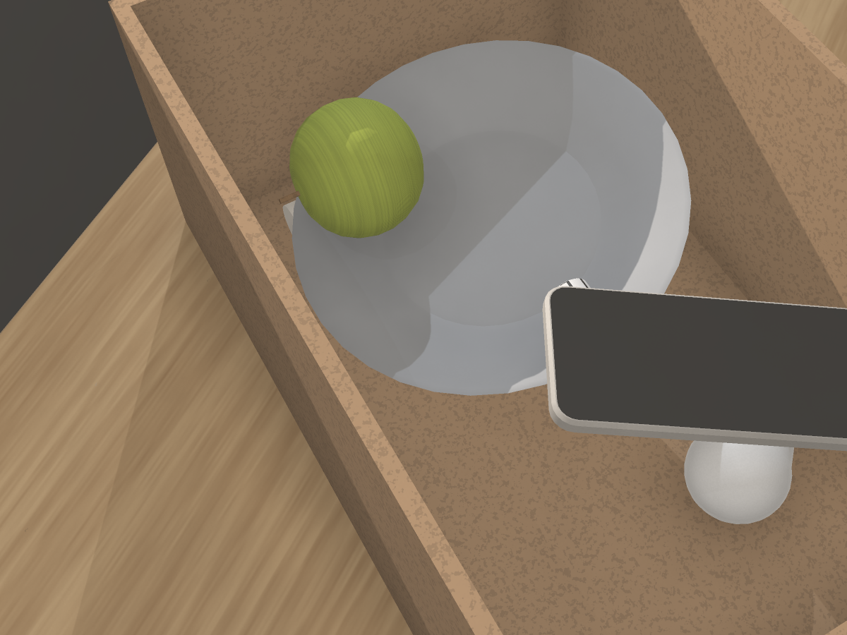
1. What depth would a depth sensor at the camera report for the plate at <501, 215>? No need to be exact. Answer in a sentence.
Measured from the camera, the plate at <501, 215> is 52 cm away.
2. What depth would a depth sensor at the camera report for the point at <692, 506>? No need to be exact. Answer in a sentence.
Measured from the camera, the point at <692, 506> is 52 cm away.
3. What depth would a depth sensor at the camera report for the point at <45, 464>? No need to be exact. Answer in a sentence.
Measured from the camera, the point at <45, 464> is 53 cm away.
4. What depth would a depth sensor at the camera report for the point at <490, 78>? No need to be exact. Answer in a sentence.
Measured from the camera, the point at <490, 78> is 54 cm away.
5. What depth would a depth sensor at the camera report for the point at <687, 319>? No need to be exact. Answer in a sentence.
Measured from the camera, the point at <687, 319> is 43 cm away.
6. What depth would a depth sensor at the camera report for the point at <363, 8>? No need to be exact. Answer in a sentence.
Measured from the camera, the point at <363, 8> is 53 cm away.
7. Give the 3D distance separating the point at <363, 8> and the plate at <501, 215>. No need to be exact. Answer in a sentence.
The 3D distance between the point at <363, 8> and the plate at <501, 215> comes to 13 cm.
